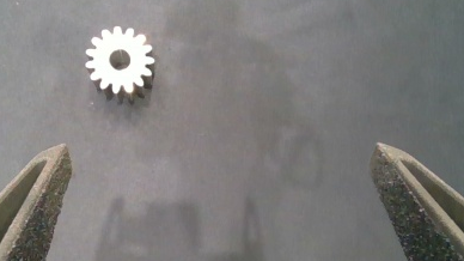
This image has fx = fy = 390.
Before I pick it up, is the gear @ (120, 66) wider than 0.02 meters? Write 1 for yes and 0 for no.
1
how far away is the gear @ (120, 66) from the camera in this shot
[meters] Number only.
0.304
